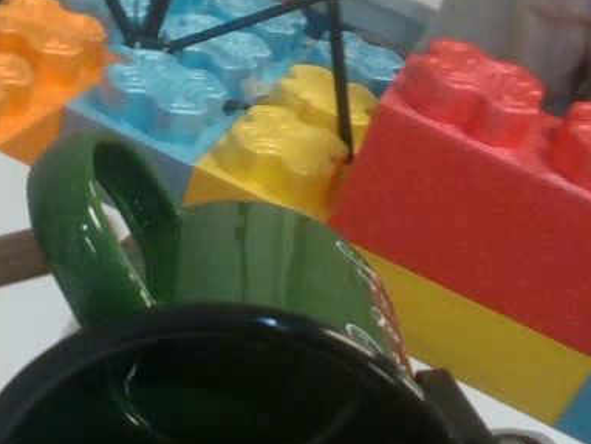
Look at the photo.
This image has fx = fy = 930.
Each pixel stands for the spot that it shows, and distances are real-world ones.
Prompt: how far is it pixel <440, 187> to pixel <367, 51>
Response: 45.9 centimeters

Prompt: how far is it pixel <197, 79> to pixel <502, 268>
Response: 39.4 centimeters

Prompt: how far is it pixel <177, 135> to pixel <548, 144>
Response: 37.6 centimeters

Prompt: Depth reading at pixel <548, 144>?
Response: 93.7 centimeters

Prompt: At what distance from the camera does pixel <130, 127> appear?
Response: 97.8 centimeters

